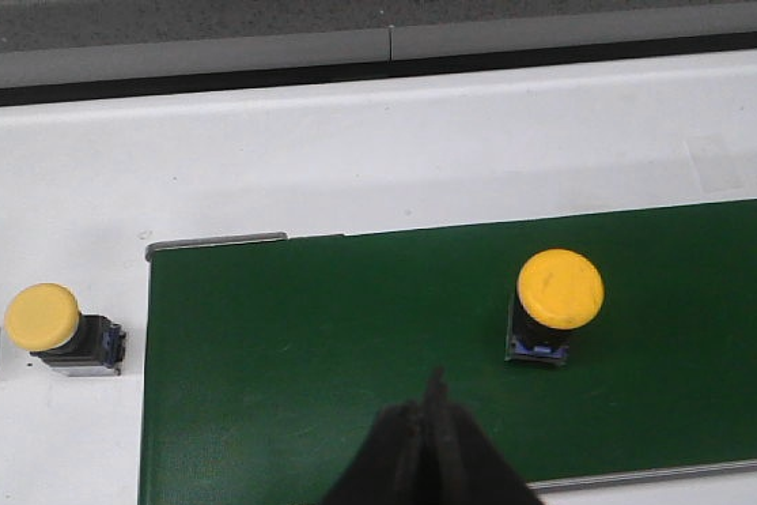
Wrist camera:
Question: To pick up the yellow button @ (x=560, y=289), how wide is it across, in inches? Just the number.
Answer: 1.5

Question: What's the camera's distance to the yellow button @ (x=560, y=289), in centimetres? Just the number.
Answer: 30.3

